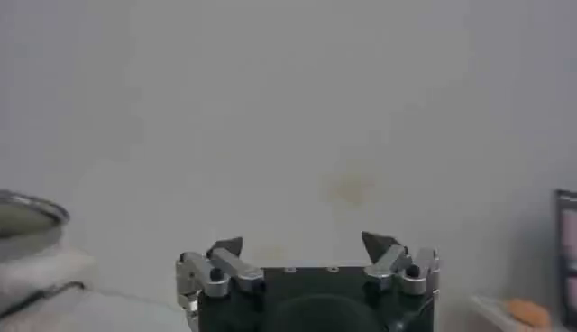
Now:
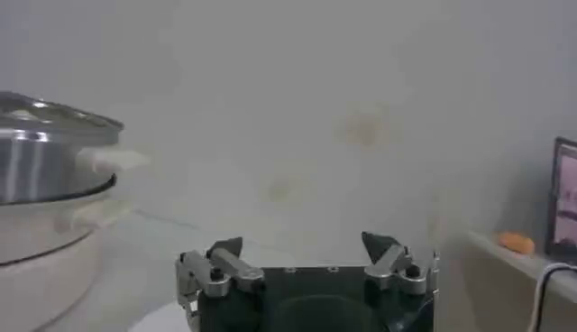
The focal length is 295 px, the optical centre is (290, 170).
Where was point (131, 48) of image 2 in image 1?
[101, 116]
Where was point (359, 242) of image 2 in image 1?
hidden
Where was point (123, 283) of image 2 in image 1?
out of view
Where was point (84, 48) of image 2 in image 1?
[53, 118]
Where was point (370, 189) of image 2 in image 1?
[359, 253]
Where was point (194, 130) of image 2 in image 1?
[166, 198]
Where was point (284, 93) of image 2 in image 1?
[260, 156]
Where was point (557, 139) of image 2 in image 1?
[557, 191]
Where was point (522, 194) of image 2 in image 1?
[526, 251]
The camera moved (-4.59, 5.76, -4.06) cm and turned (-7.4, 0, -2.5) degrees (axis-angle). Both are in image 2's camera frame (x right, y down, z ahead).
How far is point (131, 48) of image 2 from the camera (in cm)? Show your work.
Match in image 1: (101, 116)
Lens distortion: small
With the camera's turn undone = (101, 116) rotated by (7.4, 0, 2.5) degrees = (98, 67)
Parallax in x = 98 - 131 = -33 px
Pixels from centre = 98 - 290 = -192 px
Depth = (focal length * move right - pixels from centre * move ahead) / parallax = (295 * (-4.59) - (-192) * (-4.06)) / (-33) = (-1354.05 - 779.52) / (-33) = -2133.57 / (-33) = 64.7 cm
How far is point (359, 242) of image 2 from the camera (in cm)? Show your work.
Match in image 1: hidden, so can't triangulate
Depth ≈ 69.9 cm
